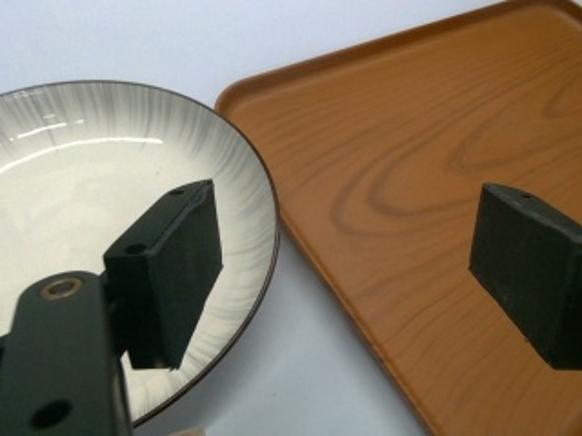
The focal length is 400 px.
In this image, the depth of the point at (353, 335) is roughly 7.4 in.
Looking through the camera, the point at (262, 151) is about 9.6 in away.
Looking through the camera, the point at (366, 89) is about 11.2 in away.
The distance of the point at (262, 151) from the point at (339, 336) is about 4.7 in.
